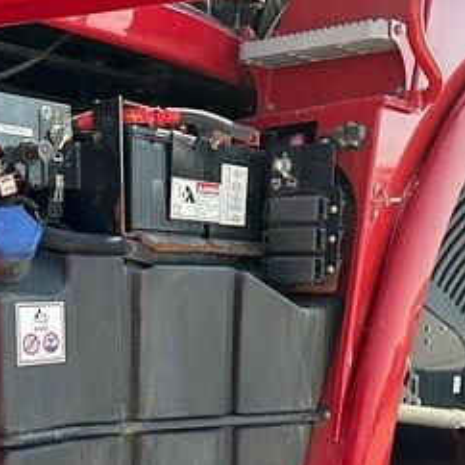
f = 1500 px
**From this vantage point, how far off is the red fender at (398, 342)?**
Roughly 7.8 ft.

**Which of the spot at (362, 414) and the spot at (442, 387) is at the greater distance from the camera?**
The spot at (442, 387), by depth.

**Tell me the distance between the spot at (260, 375) and the red fender at (398, 342).**
Roughly 0.8 ft.

